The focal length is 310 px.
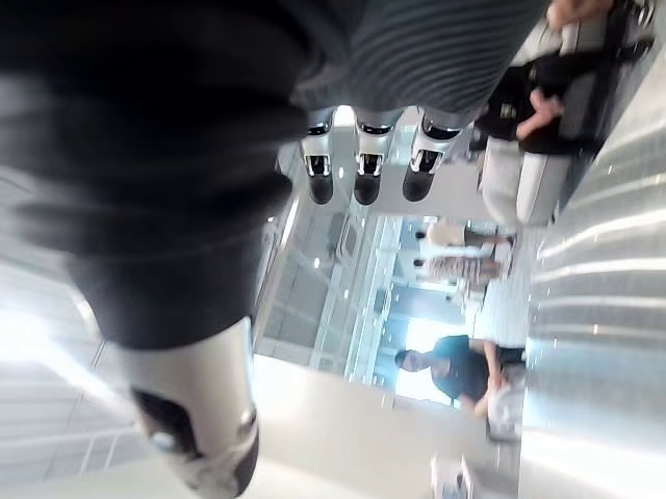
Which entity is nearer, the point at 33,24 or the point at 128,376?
the point at 33,24

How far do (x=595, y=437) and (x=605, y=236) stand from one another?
15.5 centimetres

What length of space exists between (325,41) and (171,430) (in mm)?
86

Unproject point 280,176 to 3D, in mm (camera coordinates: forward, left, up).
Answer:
(68, 10, 18)

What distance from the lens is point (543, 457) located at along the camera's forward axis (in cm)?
33.2

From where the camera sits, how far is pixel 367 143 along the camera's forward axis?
16.4 cm

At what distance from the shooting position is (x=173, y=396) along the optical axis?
0.062 m

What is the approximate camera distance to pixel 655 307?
0.185 metres

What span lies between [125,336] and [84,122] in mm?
37

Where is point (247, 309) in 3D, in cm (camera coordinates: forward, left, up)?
(6.4, 1.6, -1.0)

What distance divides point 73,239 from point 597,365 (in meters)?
0.329

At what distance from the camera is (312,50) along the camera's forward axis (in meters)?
0.062

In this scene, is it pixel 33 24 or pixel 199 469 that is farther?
pixel 199 469

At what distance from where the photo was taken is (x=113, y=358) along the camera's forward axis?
0.206ft

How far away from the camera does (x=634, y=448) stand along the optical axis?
0.626 feet

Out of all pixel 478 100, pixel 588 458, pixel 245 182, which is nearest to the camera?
pixel 245 182

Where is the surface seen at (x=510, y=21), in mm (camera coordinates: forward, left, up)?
(75, -45, 58)

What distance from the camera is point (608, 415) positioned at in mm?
222

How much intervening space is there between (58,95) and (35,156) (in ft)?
0.038

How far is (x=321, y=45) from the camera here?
0.063m

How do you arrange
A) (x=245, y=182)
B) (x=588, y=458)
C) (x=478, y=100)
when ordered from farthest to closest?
(x=588, y=458) → (x=478, y=100) → (x=245, y=182)

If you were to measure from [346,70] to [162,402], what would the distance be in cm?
9.1

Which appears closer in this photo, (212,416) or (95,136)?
(95,136)
